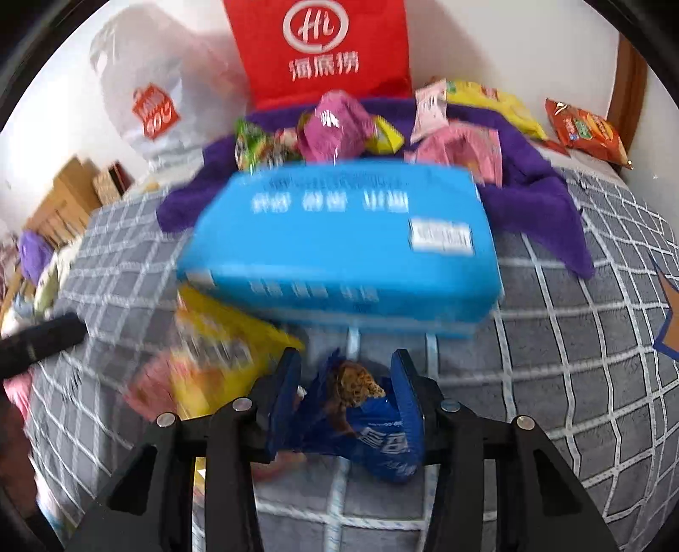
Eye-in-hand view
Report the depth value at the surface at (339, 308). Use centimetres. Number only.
11.5
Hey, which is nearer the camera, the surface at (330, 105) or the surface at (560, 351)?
surface at (560, 351)
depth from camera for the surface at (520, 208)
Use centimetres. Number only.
14.4
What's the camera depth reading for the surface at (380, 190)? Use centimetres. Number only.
11.7
